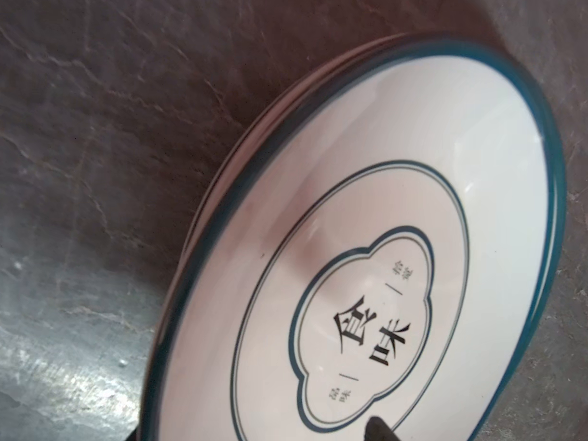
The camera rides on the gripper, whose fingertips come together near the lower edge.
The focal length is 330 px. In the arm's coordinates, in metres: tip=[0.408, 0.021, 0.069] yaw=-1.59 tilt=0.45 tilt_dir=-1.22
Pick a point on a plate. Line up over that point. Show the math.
Plate: pixel (363, 283)
Spot straight below the gripper: (243, 399)
Offset right in the picture ≈ 0.057 m
Offset up in the picture ≈ 0.025 m
Picture right, in the arm's axes = (cos(yaw), sin(yaw)) = (cos(-1.59), sin(-1.59)) = (-0.019, -1.000)
Picture up, in the arm's axes = (-sin(yaw), cos(yaw)) = (1.000, -0.019)
Move = offset right · picture right + offset up · picture up = 0.057 · (-0.019, -1.000) + 0.025 · (1.000, -0.019) = (0.024, -0.057) m
New position = tip + move = (0.408, 0.021) + (0.024, -0.057) = (0.432, -0.036) m
Distance to move = √(0.024² + (-0.057)²) = 0.062 m
Lined up before moving (within 0.02 m)? 0.062 ≥ 0.02, so no
